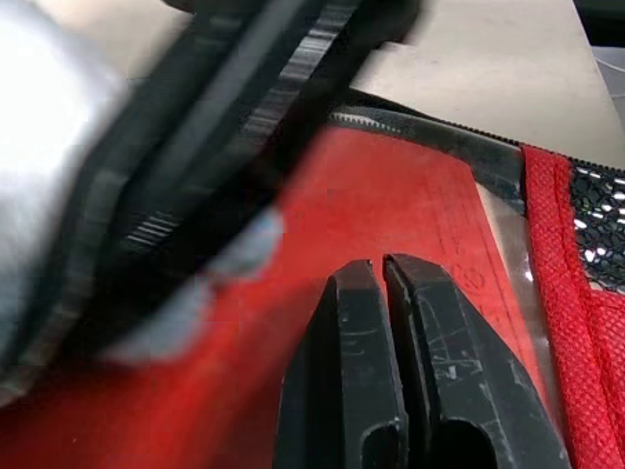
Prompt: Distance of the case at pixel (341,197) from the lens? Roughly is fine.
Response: Close to 13 centimetres.

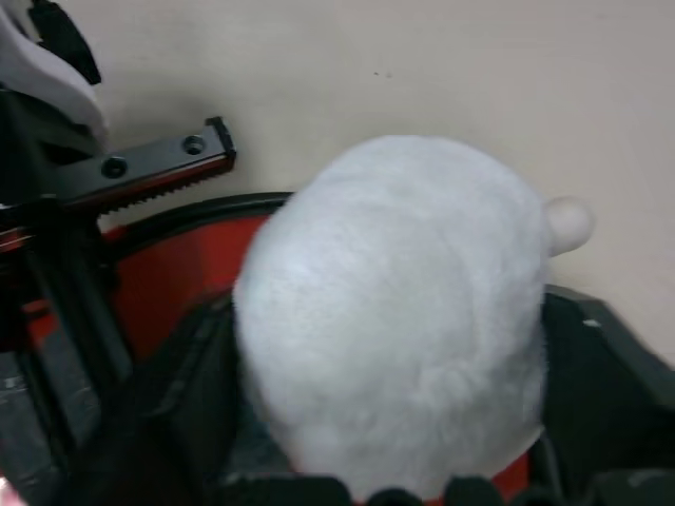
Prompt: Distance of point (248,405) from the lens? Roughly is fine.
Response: Close to 8 centimetres.

